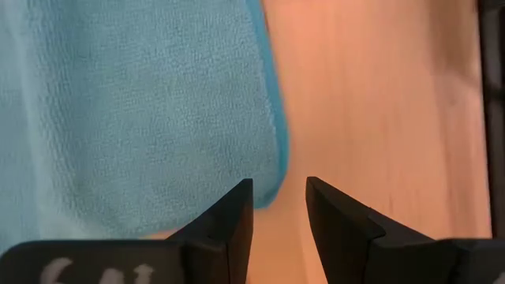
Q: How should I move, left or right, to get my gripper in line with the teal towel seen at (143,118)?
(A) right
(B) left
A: B
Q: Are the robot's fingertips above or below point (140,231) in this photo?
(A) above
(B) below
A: A
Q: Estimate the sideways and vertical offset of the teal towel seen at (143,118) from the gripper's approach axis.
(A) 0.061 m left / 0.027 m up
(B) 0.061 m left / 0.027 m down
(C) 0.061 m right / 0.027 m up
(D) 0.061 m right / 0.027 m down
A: A
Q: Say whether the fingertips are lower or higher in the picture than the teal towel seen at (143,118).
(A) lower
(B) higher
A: A
